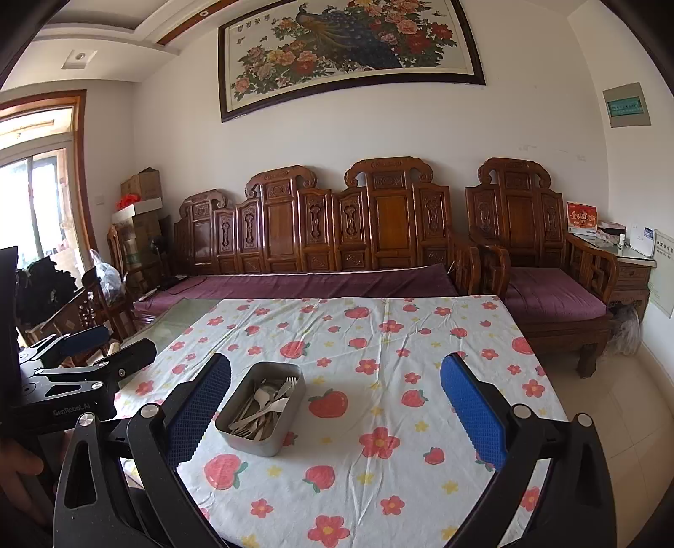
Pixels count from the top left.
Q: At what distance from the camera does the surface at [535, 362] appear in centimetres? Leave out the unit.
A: 47
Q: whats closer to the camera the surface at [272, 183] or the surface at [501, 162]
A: surface at [501, 162]
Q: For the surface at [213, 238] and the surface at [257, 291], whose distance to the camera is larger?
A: surface at [213, 238]
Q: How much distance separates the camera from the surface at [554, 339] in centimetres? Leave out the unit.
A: 78
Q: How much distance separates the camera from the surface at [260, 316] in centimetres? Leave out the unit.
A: 87
